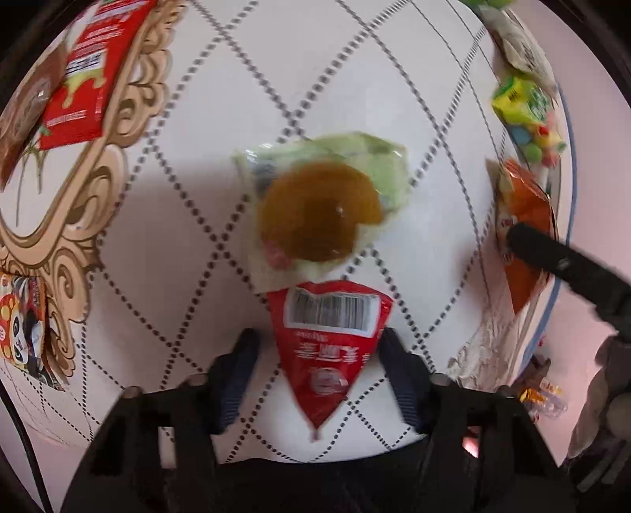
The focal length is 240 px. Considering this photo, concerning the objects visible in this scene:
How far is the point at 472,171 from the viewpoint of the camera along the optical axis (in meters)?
0.115

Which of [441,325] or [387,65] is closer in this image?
[387,65]

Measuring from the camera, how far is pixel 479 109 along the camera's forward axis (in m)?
0.109

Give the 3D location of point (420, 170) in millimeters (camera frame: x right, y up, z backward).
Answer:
(54, 49, -108)

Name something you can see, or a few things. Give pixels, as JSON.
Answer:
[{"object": "round brown sweet", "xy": [320, 205]}, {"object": "barcode", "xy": [331, 311]}]

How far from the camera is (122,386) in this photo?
0.104 metres

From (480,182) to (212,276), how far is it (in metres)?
0.162

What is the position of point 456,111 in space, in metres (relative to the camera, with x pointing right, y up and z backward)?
(0.087, 0.094, -0.106)

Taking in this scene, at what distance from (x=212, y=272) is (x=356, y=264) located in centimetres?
6.6

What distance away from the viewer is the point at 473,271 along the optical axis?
0.128 m

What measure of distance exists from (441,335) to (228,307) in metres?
0.124

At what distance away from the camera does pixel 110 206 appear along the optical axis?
85 millimetres

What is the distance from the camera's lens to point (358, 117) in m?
0.097

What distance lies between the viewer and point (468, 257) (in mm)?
125

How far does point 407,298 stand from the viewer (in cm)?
12.0

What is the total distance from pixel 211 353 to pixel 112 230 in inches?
3.22

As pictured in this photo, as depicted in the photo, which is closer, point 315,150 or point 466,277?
point 315,150
